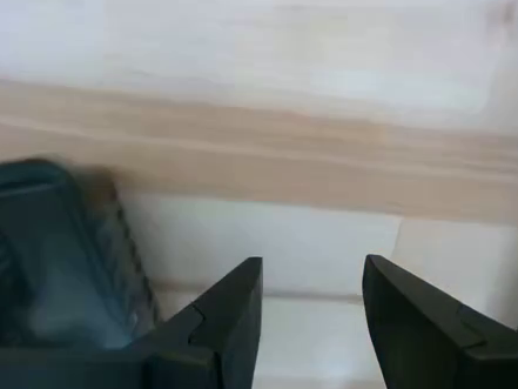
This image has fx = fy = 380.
### How far do the arm's fingertips sit from the black basket near [20, 275], in cm? Digits only.
11.9

